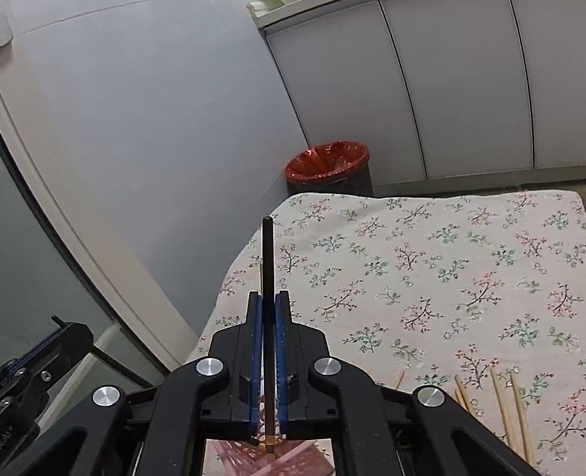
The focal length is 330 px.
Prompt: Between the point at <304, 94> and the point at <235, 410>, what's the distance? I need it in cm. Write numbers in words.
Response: One hundred ten centimetres.

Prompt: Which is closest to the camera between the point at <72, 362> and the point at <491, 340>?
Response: The point at <72, 362>.

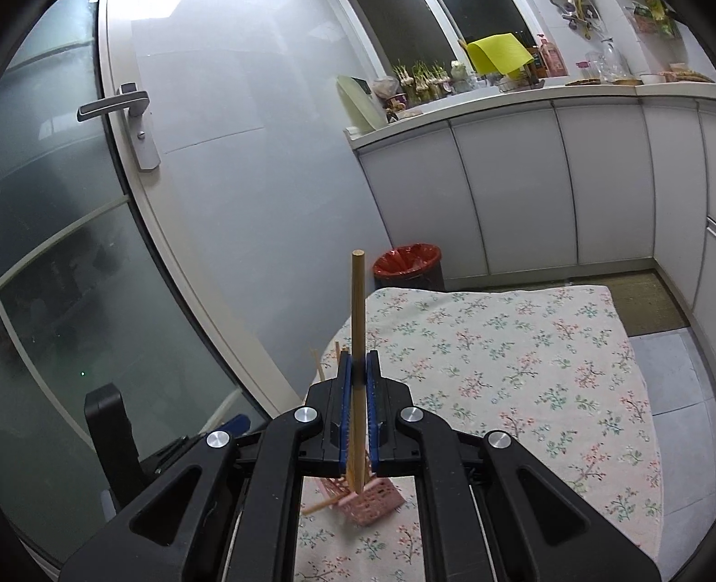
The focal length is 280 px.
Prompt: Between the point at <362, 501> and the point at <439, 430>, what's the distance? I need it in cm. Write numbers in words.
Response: Twenty-seven centimetres.

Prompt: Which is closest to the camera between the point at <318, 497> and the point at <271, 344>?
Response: The point at <318, 497>.

